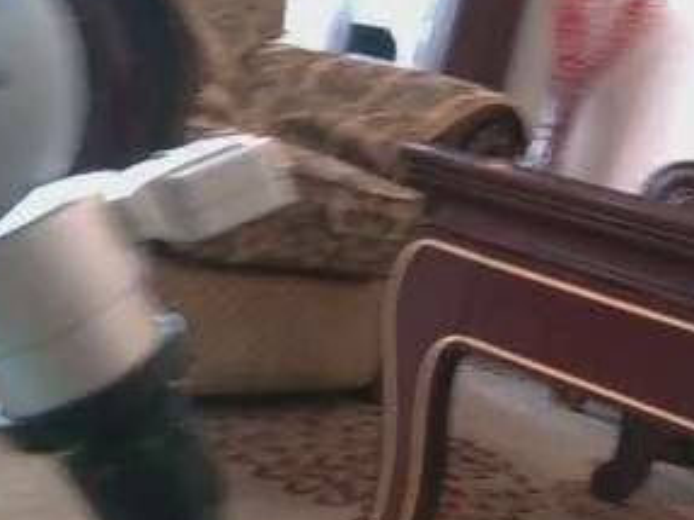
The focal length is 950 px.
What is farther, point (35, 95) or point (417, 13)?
point (417, 13)

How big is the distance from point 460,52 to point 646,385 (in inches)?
94.94

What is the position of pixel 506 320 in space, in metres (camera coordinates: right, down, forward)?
(0.173, 0.065, 1.013)

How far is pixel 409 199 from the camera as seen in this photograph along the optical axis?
1.662m

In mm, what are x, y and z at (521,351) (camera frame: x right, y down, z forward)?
(187, 98, 999)

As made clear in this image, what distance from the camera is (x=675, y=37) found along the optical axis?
302.5 centimetres

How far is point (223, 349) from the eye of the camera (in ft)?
5.000

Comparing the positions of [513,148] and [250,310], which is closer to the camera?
[250,310]

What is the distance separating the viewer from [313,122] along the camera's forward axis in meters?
1.923

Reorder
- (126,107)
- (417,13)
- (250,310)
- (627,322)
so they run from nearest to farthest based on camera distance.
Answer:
(627,322)
(126,107)
(250,310)
(417,13)

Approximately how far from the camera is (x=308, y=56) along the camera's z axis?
2101mm

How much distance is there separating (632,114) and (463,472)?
74.30 inches

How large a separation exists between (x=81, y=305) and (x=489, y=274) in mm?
769

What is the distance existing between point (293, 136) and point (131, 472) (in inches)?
64.41

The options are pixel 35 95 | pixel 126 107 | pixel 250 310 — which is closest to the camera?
pixel 35 95

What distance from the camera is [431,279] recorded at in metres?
1.079

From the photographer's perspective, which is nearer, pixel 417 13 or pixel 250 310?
pixel 250 310

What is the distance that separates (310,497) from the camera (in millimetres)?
1321

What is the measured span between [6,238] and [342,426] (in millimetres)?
1430

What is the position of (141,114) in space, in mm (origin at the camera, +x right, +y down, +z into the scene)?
(-258, -182, 1278)

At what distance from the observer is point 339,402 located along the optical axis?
184.0 centimetres

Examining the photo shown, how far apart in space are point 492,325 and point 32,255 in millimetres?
780

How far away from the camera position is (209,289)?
4.815ft
